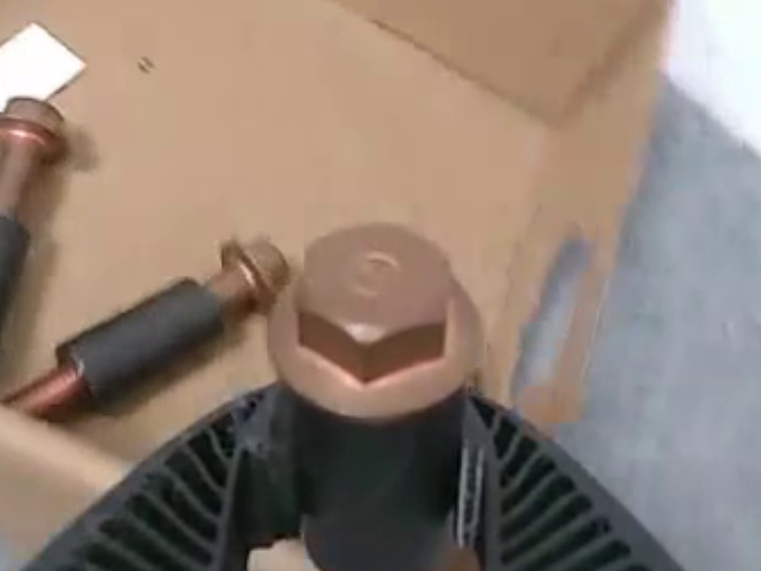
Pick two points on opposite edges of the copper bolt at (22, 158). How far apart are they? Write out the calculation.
Physical size ≈ 2.5 cm
Opposite edges: (21, 202), (25, 99)
Size in pixels = √((25 − 21)² + (202 − 99)²) = 103 px
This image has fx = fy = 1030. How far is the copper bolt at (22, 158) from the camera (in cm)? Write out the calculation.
Distance = focal length × physical size ÷ size in pixels = 1030 × 2.5 ÷ 103 = 25.0 cm
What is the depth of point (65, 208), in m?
0.258
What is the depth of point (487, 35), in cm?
31.6
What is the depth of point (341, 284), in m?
0.107
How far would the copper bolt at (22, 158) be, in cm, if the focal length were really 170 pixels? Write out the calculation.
Distance = focal length × physical size ÷ size in pixels = 170 × 2.5 ÷ 103 = 4.1 cm
